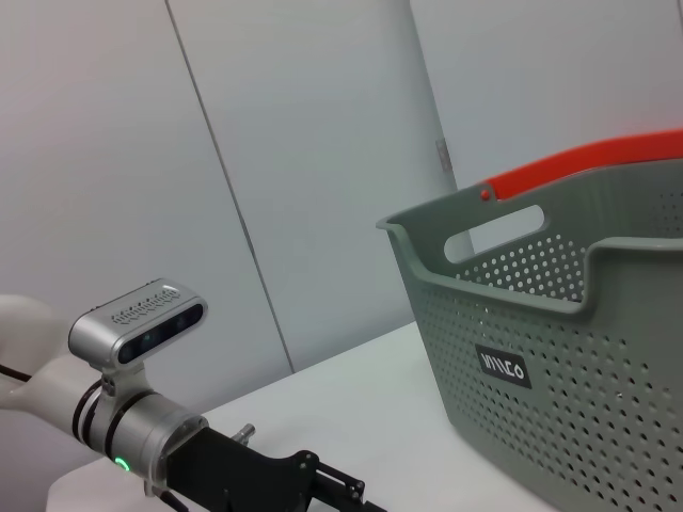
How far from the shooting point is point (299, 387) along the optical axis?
78.5 cm

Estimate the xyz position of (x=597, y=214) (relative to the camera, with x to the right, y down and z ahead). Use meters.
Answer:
(0.241, -0.042, 0.630)

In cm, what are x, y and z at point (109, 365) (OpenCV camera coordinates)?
(-16.0, 7.2, 43.7)

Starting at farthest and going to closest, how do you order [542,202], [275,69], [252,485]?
[275,69] → [542,202] → [252,485]

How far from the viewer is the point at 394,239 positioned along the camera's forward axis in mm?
514

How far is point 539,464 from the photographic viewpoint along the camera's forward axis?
0.423 m

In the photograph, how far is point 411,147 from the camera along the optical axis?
0.922 m

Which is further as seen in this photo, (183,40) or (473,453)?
(183,40)

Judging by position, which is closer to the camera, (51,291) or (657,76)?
(657,76)

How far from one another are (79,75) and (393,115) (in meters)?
0.404

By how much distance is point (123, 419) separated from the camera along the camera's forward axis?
0.465m

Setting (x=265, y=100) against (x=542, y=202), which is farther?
(x=265, y=100)

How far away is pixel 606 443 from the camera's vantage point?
1.142ft

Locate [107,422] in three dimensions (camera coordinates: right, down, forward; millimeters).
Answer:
(-172, 118, 466)

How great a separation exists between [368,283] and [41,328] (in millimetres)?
499

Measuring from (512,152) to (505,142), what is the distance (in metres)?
0.017

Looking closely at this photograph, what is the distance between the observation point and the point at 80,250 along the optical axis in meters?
0.794

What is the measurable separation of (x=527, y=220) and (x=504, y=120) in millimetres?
131

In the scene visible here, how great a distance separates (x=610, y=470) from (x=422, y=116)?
65.0 cm

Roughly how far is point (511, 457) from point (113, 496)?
0.425 metres

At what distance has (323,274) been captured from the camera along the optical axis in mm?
907

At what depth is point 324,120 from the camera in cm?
87.5

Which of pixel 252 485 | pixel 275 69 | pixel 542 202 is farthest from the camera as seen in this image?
pixel 275 69
